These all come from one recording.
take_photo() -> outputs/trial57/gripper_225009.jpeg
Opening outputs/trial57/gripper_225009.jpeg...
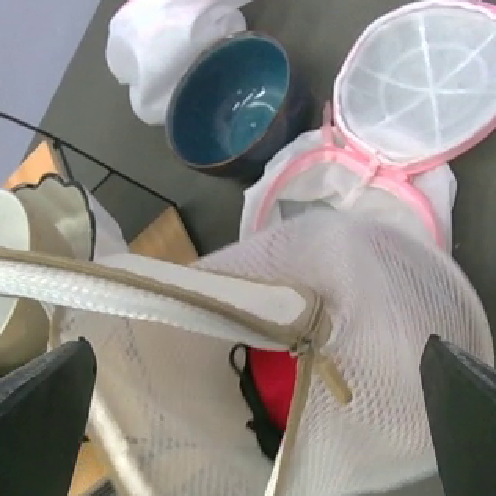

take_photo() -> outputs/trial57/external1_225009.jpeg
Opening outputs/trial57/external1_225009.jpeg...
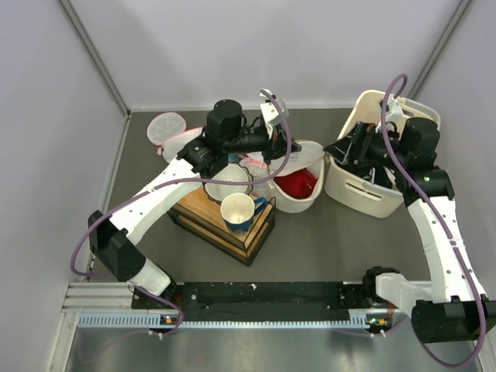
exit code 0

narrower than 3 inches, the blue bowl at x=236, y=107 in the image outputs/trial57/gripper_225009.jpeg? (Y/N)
N
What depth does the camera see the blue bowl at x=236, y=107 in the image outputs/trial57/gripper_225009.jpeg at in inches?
It's about 24.4 inches away.
